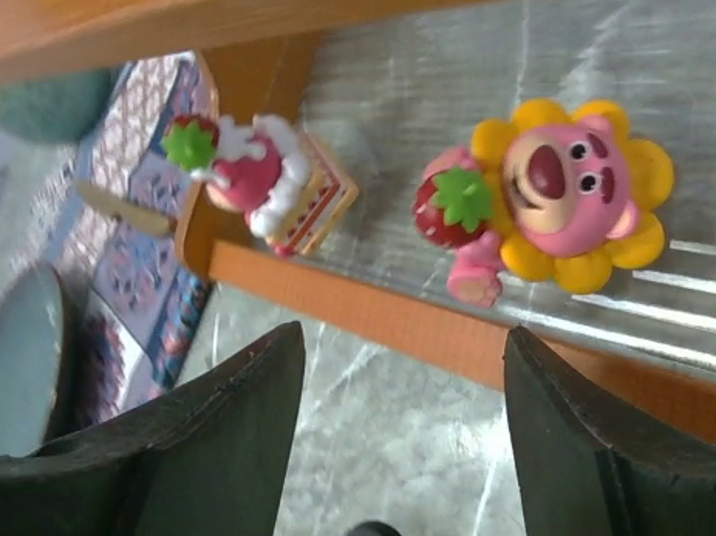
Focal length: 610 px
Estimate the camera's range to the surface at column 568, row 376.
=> 105 mm
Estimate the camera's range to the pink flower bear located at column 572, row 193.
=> 152 mm
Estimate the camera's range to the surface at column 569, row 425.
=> 84 mm
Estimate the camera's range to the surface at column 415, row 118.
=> 271 mm
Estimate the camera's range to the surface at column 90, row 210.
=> 540 mm
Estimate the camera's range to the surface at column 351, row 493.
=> 247 mm
